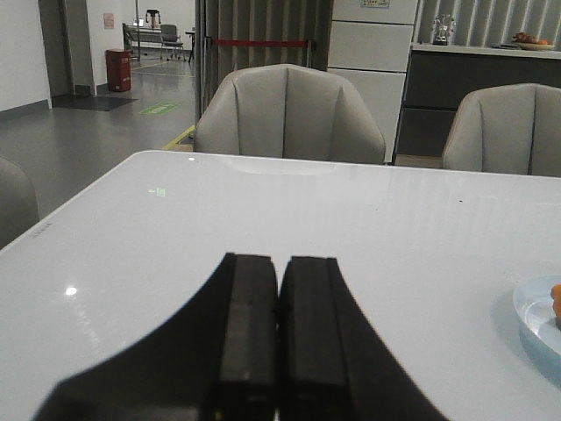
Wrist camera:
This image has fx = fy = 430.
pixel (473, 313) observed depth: 0.439 meters
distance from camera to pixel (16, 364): 0.344 meters
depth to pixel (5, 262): 0.485 meters
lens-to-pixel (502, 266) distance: 0.536 meters
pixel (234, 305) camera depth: 0.091 meters
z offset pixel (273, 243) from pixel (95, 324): 0.166 meters
